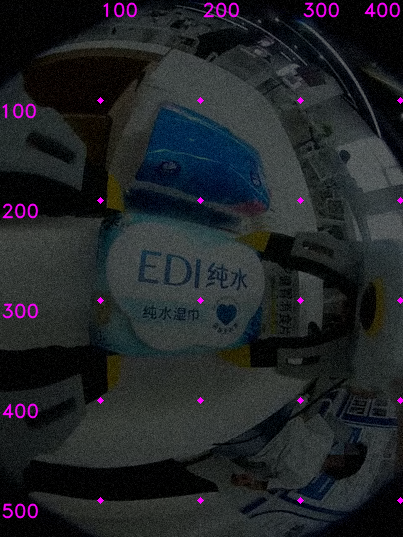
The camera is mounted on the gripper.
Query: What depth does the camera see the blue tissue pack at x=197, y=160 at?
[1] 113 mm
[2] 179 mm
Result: 1
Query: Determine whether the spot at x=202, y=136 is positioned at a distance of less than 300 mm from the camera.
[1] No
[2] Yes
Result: 2
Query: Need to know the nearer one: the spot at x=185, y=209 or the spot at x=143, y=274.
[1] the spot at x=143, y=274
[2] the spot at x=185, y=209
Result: 1
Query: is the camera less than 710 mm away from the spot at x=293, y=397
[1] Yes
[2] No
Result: 1
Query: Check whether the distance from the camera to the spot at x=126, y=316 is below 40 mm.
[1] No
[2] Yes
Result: 1
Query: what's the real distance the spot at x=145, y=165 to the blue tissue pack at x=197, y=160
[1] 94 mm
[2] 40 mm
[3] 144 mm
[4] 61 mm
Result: 2
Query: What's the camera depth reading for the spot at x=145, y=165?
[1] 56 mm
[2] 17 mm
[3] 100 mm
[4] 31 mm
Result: 3
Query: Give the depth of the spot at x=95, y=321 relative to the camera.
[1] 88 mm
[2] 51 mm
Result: 1
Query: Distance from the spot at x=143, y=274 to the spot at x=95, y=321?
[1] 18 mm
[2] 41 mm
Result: 2
